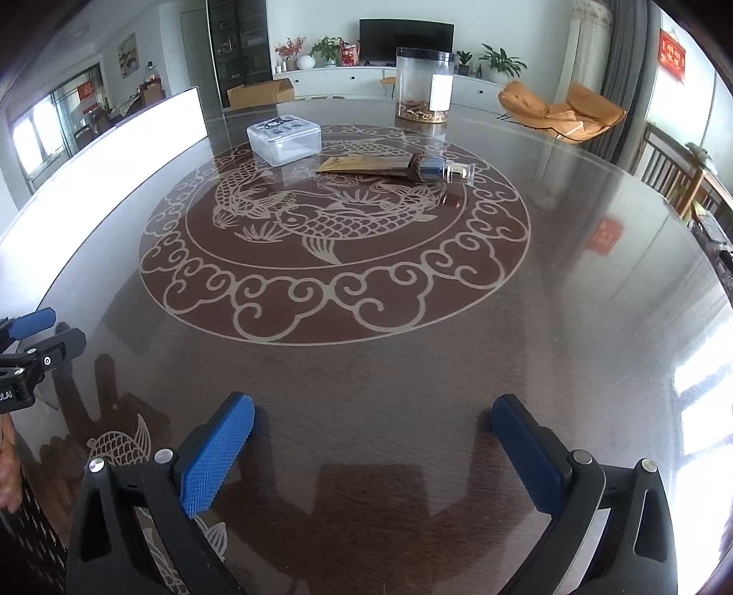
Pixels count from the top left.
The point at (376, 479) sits 9.5 cm from the camera.
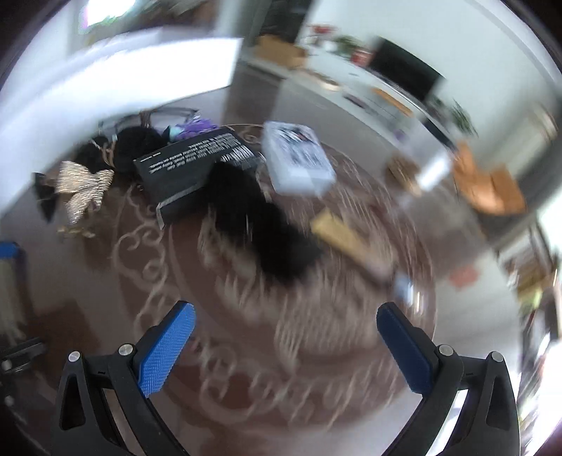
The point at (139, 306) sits 11.7 cm from the camera.
